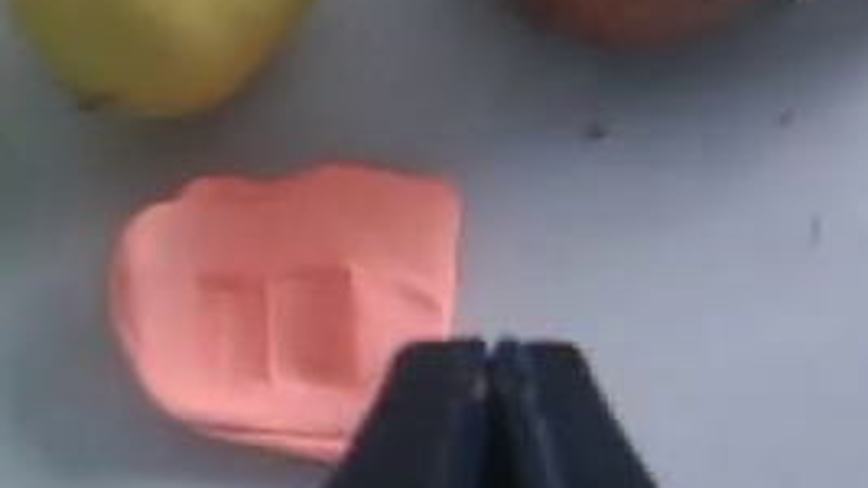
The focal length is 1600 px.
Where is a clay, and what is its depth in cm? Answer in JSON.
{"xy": [287, 307], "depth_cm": 31.5}
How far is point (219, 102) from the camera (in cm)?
34.0
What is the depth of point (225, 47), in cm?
30.1
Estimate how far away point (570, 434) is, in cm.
9.9
